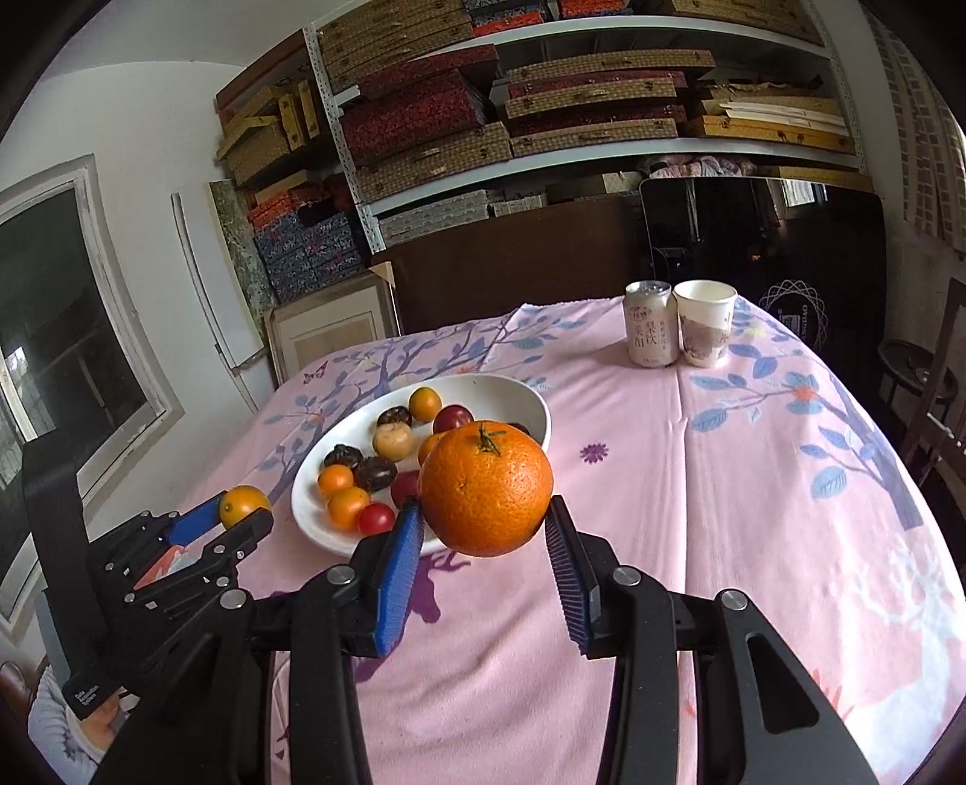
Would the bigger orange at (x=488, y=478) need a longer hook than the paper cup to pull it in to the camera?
no

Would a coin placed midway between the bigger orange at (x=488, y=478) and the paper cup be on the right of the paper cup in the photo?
no

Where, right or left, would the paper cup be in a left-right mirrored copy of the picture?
left

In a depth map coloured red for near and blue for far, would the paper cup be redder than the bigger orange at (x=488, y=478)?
no

